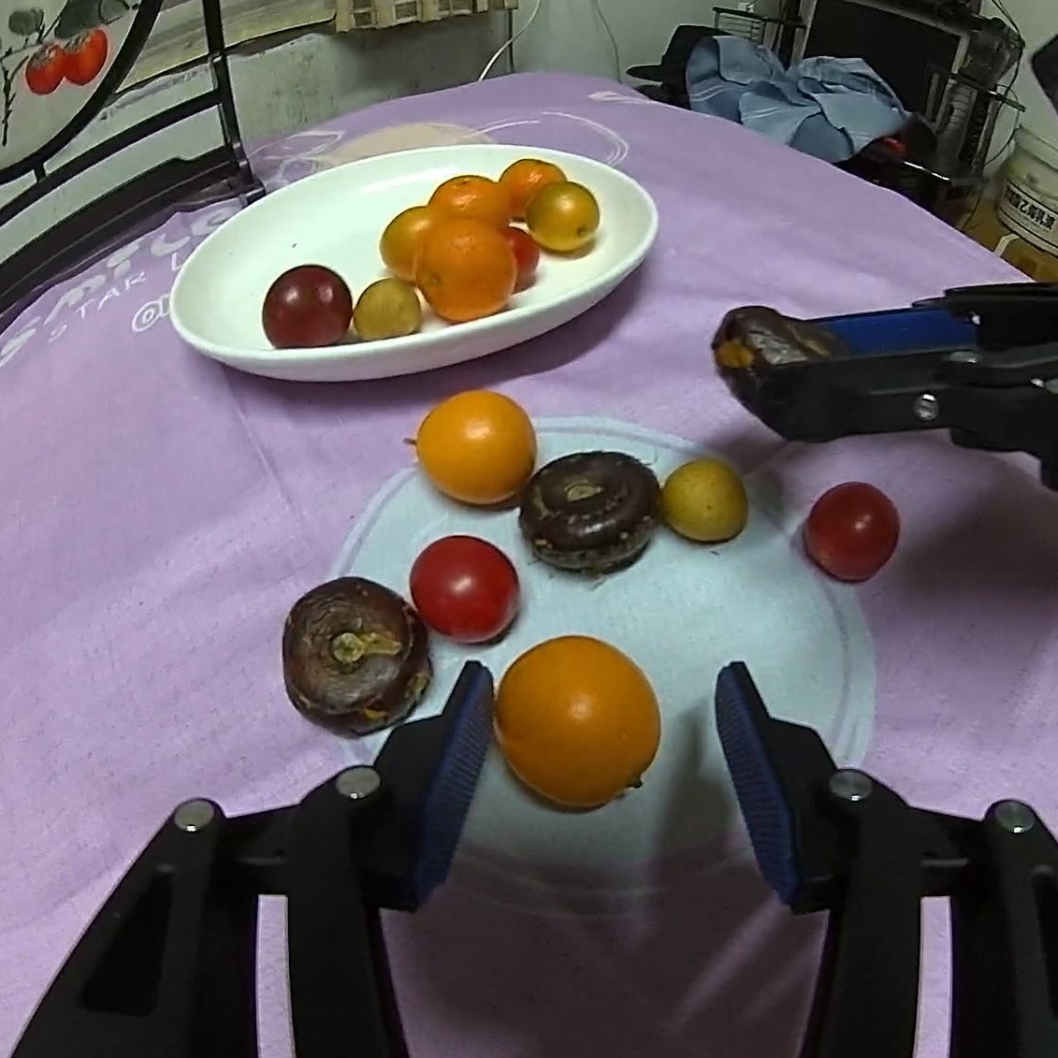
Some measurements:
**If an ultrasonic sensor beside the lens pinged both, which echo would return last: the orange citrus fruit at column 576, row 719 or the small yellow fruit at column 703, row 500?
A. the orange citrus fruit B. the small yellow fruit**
B

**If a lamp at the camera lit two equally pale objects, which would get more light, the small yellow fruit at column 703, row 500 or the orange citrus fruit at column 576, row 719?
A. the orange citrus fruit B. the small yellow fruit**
A

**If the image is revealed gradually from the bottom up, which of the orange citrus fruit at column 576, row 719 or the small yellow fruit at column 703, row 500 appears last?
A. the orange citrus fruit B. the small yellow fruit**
B

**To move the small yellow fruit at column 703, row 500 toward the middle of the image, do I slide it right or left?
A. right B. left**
B

